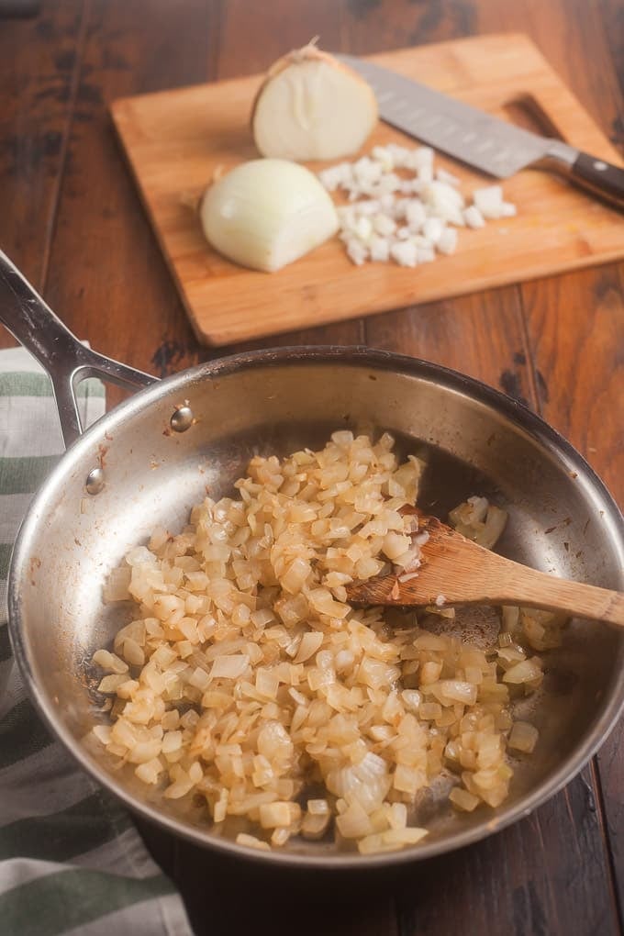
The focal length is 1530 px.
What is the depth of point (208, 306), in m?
0.914
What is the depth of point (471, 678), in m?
0.724
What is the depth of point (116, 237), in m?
0.987
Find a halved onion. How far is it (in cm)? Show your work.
Position in the image: (313, 107)
Edge pixels: (251, 114), (376, 101)
Size in the image = sqrt((376 - 251)^2 + (114 - 101)^2) = 126 px
Real size: about 8.0 cm
Distance = focal length * real size / size in the image = 1530 * 8.0 / 126 = 97.1 cm
